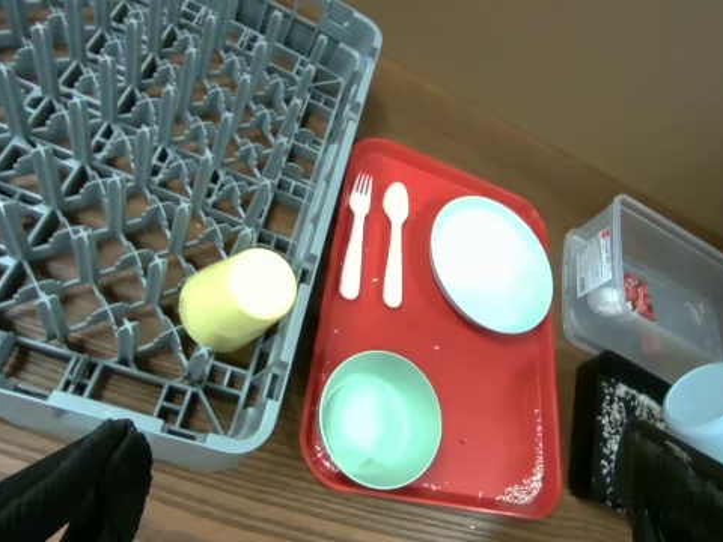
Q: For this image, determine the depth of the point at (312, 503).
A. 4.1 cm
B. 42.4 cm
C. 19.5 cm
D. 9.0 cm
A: B.
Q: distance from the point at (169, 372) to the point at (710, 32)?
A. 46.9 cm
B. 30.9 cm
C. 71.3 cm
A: C.
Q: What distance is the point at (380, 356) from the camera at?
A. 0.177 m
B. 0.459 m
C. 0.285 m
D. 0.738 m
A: B.
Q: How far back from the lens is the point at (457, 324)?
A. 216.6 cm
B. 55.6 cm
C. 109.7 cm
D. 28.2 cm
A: B.
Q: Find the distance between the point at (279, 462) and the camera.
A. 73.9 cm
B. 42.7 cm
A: B.
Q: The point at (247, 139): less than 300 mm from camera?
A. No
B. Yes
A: A.
